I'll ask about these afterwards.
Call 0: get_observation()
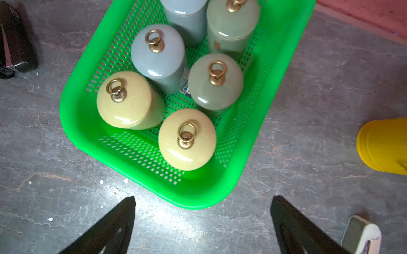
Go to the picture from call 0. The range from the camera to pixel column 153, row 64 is twenty centimetres.
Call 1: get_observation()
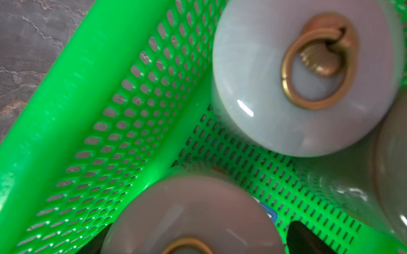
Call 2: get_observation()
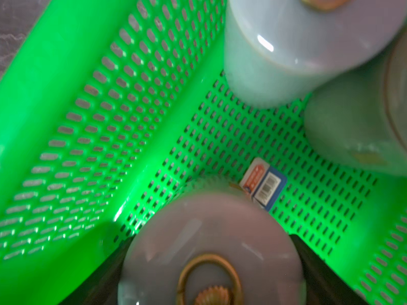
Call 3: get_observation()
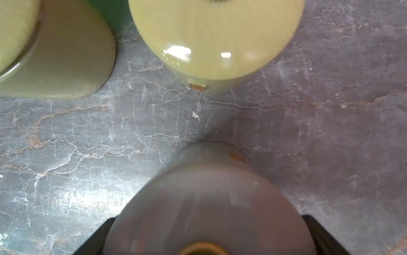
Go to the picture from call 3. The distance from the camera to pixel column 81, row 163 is eighteen centimetres.
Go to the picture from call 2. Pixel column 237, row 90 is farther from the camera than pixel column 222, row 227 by seven centimetres.
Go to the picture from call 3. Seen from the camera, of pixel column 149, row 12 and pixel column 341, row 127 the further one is pixel column 341, row 127.
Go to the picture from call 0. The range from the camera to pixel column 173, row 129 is nineteen centimetres.
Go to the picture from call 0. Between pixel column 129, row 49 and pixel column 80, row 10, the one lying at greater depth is pixel column 80, row 10.
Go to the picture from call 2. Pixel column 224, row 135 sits sixteen centimetres from the camera.
